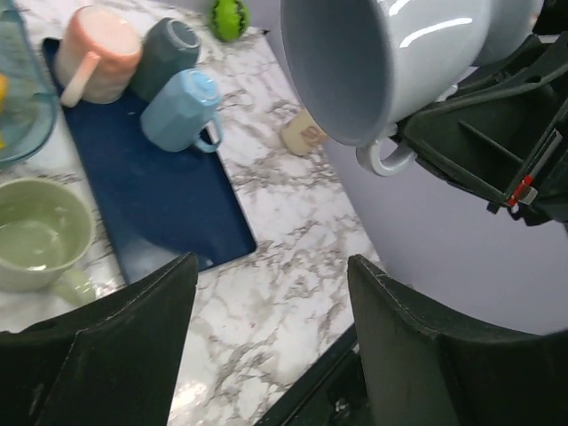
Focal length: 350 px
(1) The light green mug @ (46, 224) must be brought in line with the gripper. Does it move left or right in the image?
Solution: right
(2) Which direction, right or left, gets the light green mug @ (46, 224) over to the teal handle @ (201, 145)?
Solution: right
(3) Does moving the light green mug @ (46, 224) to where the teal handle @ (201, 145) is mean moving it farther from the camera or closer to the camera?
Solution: farther
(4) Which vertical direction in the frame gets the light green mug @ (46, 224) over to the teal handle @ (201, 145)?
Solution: up
